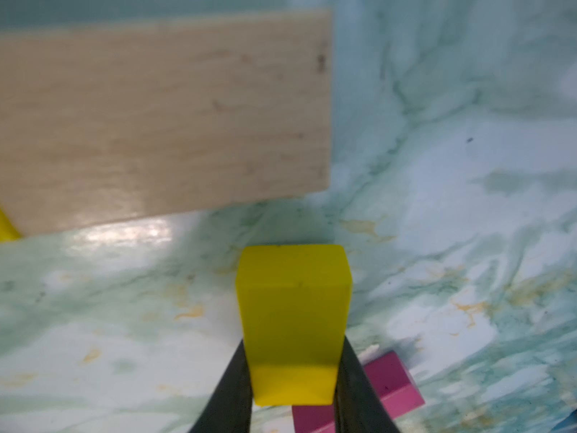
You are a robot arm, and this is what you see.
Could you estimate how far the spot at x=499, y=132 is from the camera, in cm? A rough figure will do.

Seen from the camera, the spot at x=499, y=132 lies at a depth of 7cm.

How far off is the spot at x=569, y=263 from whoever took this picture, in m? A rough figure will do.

The range from the camera to the spot at x=569, y=263 is 0.11m.

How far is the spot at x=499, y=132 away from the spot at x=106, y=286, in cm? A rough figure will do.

The distance from the spot at x=499, y=132 to the spot at x=106, y=286 is 12cm.

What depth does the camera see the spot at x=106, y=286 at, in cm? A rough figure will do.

From the lens, the spot at x=106, y=286 is about 7cm away.

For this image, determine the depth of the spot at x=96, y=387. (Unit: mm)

The distance from the camera to the spot at x=96, y=387 is 93mm.

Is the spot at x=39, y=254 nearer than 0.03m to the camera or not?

No.

